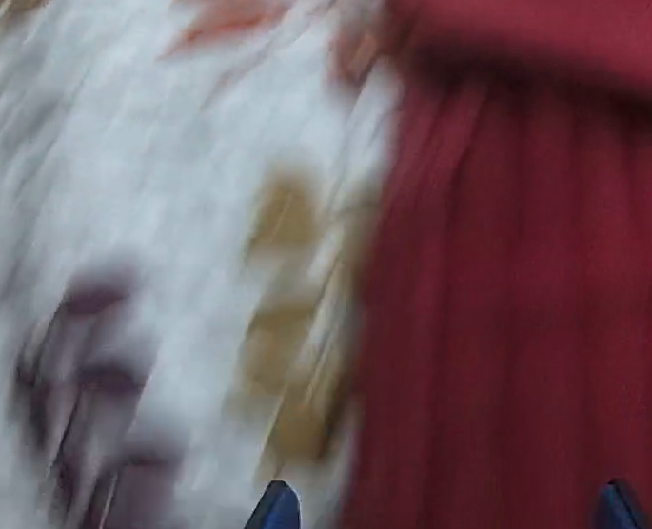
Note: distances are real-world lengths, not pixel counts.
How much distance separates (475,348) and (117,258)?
0.11m

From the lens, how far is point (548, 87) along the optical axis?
18.9 cm

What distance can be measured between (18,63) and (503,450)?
9.15 inches

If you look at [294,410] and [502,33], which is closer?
[294,410]

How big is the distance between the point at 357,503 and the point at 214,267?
0.255 feet

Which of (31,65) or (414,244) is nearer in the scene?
(414,244)

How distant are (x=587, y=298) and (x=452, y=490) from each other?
0.228 feet

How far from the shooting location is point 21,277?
0.17 meters

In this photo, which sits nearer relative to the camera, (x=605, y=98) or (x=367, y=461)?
(x=367, y=461)

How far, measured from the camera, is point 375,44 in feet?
0.71

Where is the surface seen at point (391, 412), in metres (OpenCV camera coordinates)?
(0.017, 0.039, 0.150)

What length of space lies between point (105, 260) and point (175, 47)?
0.292ft

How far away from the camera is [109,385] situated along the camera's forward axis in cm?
15.5

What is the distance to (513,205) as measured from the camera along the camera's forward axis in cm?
16.9

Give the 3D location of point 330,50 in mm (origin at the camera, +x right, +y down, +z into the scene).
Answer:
(-1, -82, 213)

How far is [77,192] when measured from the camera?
0.589 ft

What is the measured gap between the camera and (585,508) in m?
0.14

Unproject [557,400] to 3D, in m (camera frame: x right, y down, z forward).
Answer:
(0.063, 0.037, 0.149)

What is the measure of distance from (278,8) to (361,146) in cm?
7.6

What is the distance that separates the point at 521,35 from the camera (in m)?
0.20

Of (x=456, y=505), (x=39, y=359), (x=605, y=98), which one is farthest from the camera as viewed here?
(x=605, y=98)

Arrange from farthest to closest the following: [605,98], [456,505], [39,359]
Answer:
[605,98] > [39,359] > [456,505]

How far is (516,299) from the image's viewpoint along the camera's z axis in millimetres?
158
